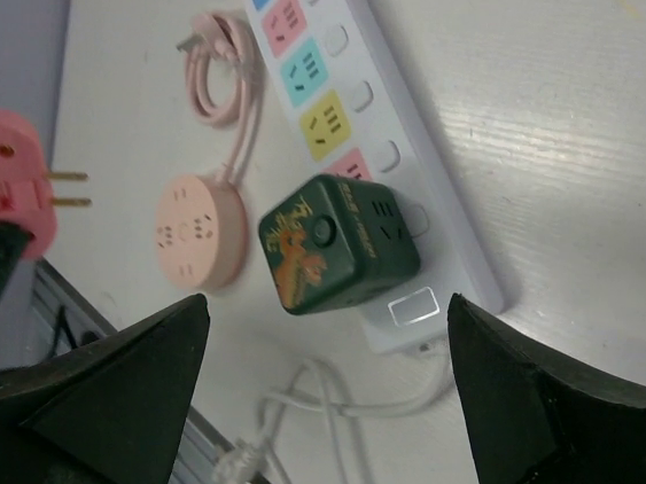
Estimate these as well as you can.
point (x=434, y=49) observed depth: 27 cm
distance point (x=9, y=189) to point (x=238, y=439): 28 cm
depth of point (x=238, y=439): 39 cm
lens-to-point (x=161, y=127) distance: 47 cm
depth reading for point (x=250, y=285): 38 cm
